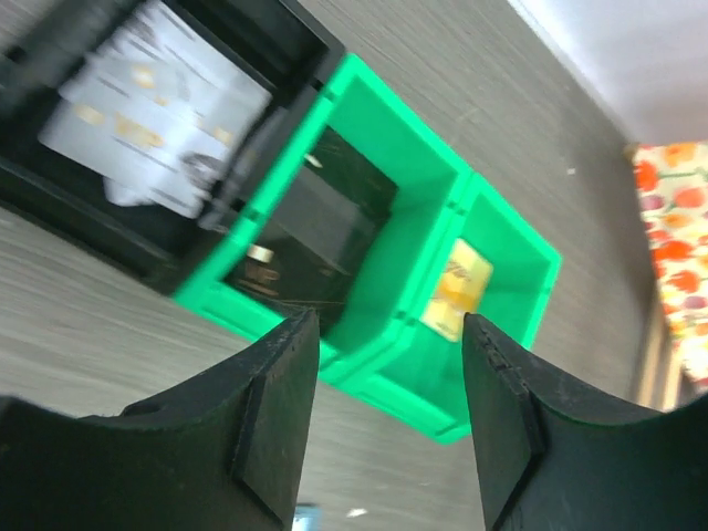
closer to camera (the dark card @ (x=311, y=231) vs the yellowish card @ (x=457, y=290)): The dark card
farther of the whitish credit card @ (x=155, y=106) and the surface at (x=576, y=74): The surface at (x=576, y=74)
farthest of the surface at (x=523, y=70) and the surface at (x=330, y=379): The surface at (x=523, y=70)
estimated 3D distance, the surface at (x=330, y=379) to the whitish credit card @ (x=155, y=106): 20.5 centimeters
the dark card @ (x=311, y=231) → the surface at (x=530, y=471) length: 28.7 centimeters
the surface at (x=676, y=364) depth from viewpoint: 58.1 centimeters
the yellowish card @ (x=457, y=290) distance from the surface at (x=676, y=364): 38.0 centimeters
